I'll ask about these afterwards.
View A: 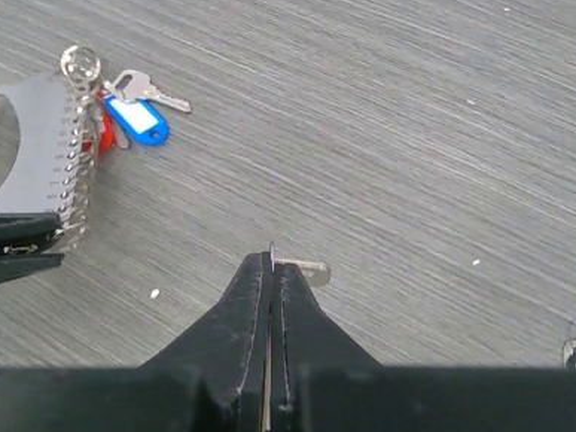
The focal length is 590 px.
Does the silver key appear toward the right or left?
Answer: Left.
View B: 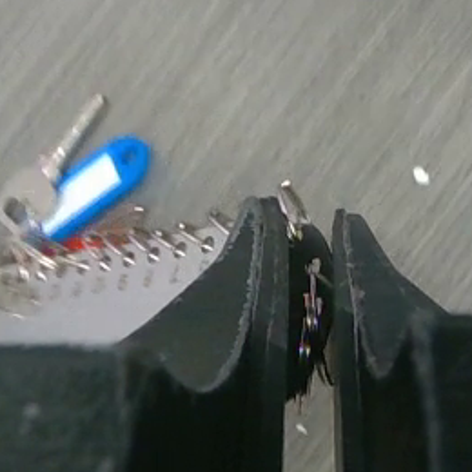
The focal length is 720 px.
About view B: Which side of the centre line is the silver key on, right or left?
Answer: Left.
